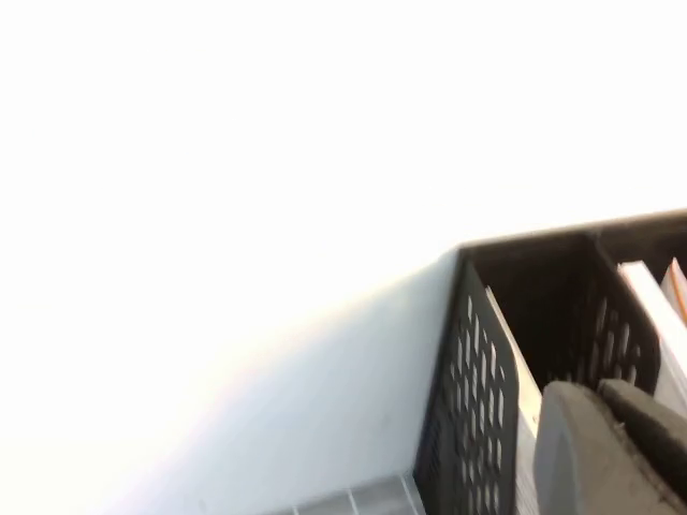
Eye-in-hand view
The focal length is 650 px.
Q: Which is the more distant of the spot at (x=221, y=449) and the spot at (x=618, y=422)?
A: spot at (x=221, y=449)
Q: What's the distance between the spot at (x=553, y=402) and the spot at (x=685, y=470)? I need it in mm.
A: 23
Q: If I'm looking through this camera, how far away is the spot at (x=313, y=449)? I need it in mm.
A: 559
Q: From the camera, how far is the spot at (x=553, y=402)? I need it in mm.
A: 105
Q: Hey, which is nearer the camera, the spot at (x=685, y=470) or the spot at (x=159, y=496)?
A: spot at (x=685, y=470)
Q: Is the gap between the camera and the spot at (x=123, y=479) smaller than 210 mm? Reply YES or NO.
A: NO
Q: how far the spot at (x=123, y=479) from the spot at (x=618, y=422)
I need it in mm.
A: 468
